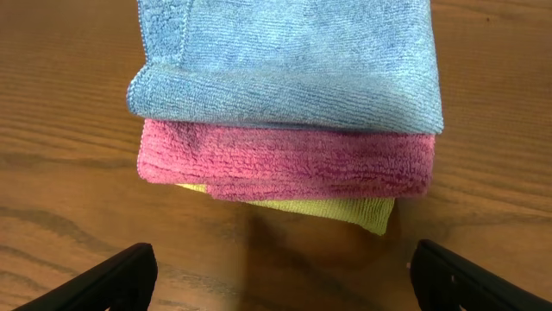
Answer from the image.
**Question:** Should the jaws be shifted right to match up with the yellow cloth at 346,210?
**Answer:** Yes

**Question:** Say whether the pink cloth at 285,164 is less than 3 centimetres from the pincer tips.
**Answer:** No

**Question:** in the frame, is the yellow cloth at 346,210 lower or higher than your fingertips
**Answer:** The yellow cloth at 346,210 is higher in the frame.

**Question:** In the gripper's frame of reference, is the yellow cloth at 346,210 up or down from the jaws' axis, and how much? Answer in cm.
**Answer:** The up/down offset of the yellow cloth at 346,210 from the tool axis, in gripper coordinates, is 2.9 centimetres down.

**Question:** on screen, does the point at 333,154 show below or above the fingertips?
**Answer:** In the image, the point at 333,154 is above the fingertips.

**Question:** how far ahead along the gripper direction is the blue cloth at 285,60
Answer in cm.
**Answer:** The along-axis distance from the fingertips to the blue cloth at 285,60 works out to 8.2 centimetres.

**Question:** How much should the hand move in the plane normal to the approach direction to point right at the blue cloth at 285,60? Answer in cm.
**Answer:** In the gripper frame, pointing the fingers straight at the blue cloth at 285,60 calls for a shift of 0.4 centimetres right and 5.3 centimetres up.

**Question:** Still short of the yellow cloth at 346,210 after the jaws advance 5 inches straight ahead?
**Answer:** No

